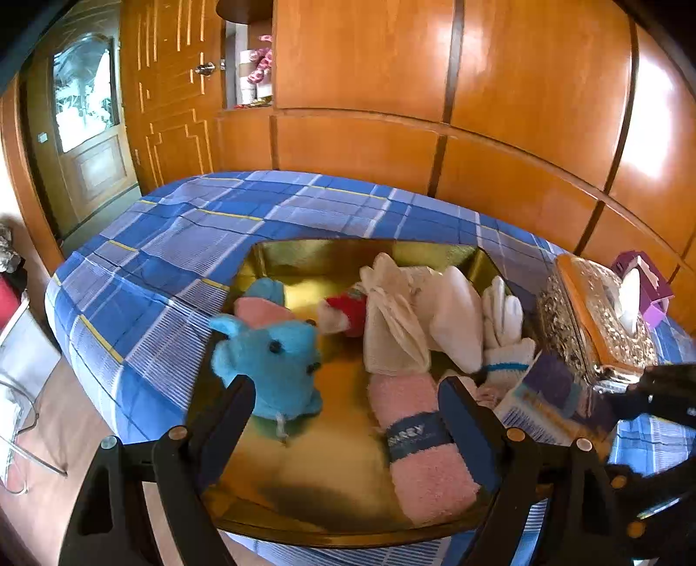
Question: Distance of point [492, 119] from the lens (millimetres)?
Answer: 357

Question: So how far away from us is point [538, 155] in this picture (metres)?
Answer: 0.359

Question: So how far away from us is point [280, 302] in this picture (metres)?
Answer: 0.264

